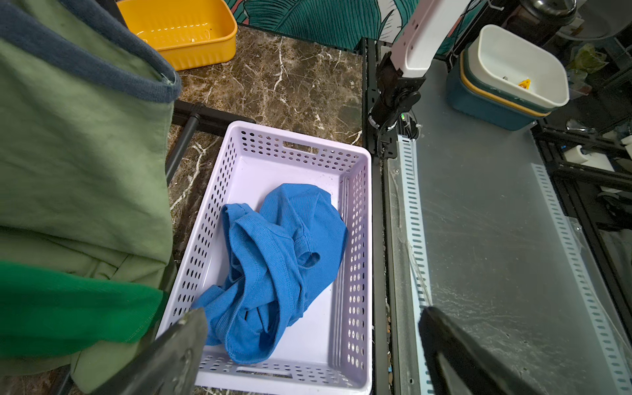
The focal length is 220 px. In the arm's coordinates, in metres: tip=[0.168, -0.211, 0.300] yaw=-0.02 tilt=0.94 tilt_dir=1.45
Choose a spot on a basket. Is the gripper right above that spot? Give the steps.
Basket: at (321, 357)
Going straight down, the gripper lands at: (287, 313)
Offset right in the picture ≈ 0.057 m
Offset up in the picture ≈ -0.056 m
Picture right, in the arm's axes = (cos(yaw), sin(yaw)) = (cos(-0.02), sin(-0.02)) = (1.000, -0.020)
Picture up, in the arm's axes = (-sin(yaw), cos(yaw)) = (0.020, 1.000)
Move = offset right × picture right + offset up × picture up = 0.057 × (1.000, -0.020) + (-0.056) × (0.020, 1.000) = (0.056, -0.057) m
New position = tip + move = (0.168, -0.211) + (0.056, -0.057) = (0.224, -0.268) m
Length of the move = √(0.056² + (-0.057)²) = 0.080 m
Lined up (within 0.02 m)? 0.080 ≥ 0.02, so no
